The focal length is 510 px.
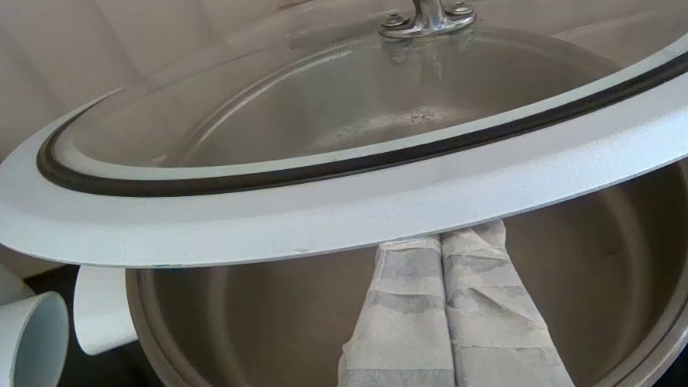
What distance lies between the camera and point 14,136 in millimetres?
467

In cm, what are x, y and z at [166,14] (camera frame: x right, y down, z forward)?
(-13.9, -14.1, 42.0)

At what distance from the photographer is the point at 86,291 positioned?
0.316 meters

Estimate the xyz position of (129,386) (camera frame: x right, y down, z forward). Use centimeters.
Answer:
(-14.7, 13.3, 35.4)

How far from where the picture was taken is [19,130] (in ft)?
1.521

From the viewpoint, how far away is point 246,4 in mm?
427

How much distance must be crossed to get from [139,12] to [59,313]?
0.762 feet

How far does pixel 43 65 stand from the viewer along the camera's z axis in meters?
0.430

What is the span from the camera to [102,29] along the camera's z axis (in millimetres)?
419

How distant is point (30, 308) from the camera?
0.324 metres

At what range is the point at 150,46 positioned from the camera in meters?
0.435

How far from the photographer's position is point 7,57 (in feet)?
1.381

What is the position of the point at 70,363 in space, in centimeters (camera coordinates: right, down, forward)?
(-19.6, 12.3, 37.5)
